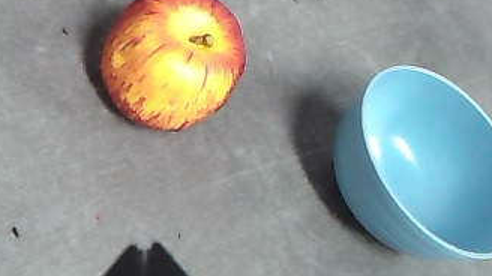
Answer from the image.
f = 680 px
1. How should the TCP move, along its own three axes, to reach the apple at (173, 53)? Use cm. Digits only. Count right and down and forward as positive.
1.2, 2.6, 22.0
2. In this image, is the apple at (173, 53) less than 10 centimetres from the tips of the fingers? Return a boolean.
False
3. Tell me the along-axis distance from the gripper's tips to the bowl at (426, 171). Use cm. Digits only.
30.9
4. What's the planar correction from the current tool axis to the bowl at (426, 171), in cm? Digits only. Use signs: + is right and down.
18.7, 13.6
